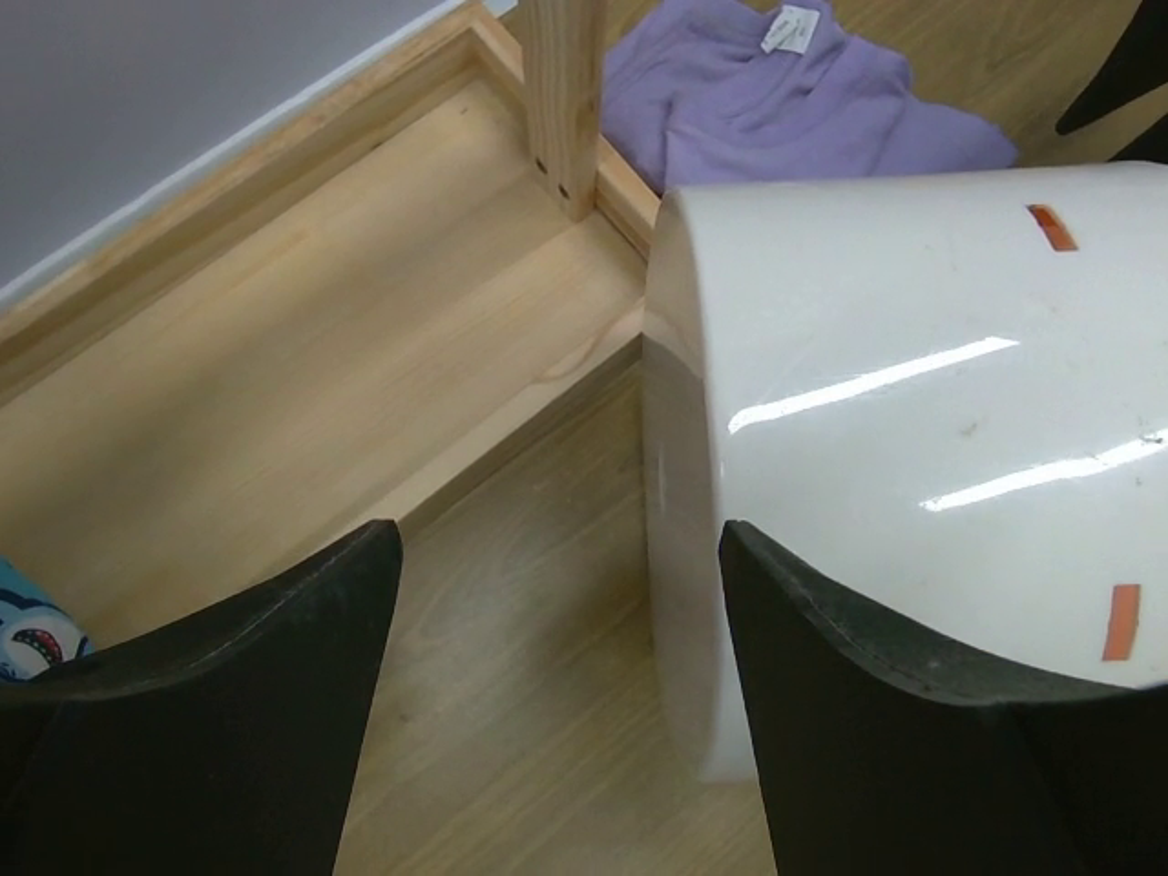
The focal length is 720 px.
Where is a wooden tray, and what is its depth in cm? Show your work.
Pixel: (331, 338)
Edge pixels: (17, 552), (611, 149)
Size in pixels = sqrt((611 - 17)^2 + (552 - 149)^2) = 718 px
Physical size ≈ 42.6 cm
Depth = focal length * physical size / size in pixels = 720 * 42.6 / 718 = 42.7 cm
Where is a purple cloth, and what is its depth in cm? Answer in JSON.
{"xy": [703, 108], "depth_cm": 45.1}
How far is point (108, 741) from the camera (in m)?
0.06
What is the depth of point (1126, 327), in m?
0.19
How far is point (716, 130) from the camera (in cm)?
44.4
